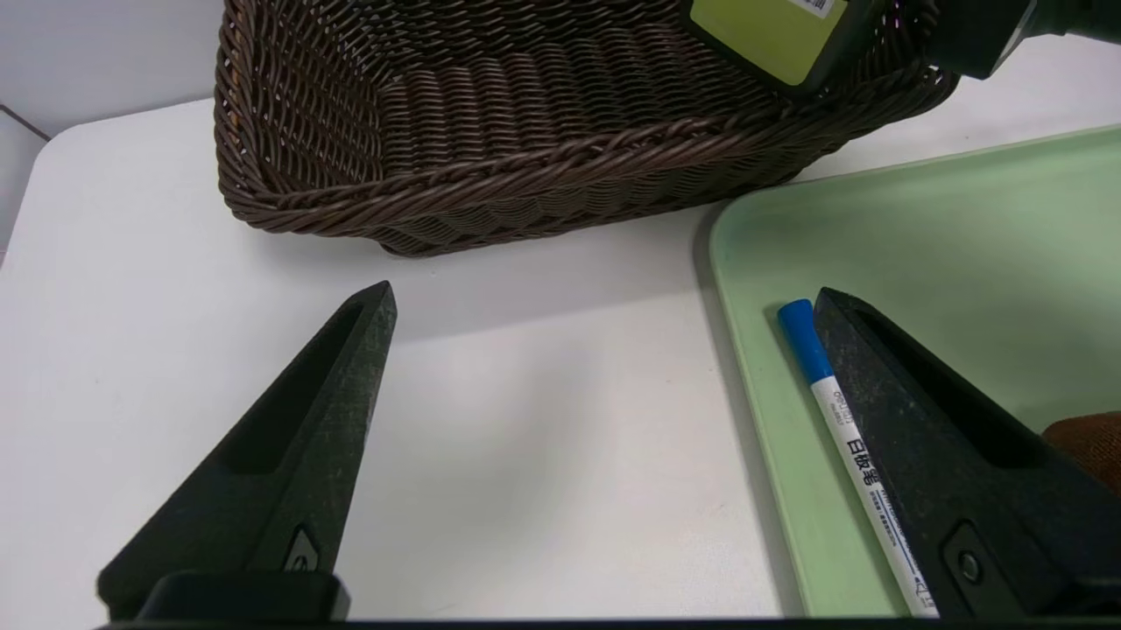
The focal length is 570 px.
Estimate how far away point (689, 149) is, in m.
0.205
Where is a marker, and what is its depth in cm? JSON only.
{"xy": [795, 313], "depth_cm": 26.0}
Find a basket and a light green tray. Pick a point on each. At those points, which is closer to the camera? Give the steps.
Basket: pixel (438, 128), depth ≈ 33.3 cm
Light green tray: pixel (970, 239), depth ≈ 27.9 cm
Depths: 27.9 < 33.3
Answer: light green tray
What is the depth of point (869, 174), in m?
0.292
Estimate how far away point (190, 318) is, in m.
0.323
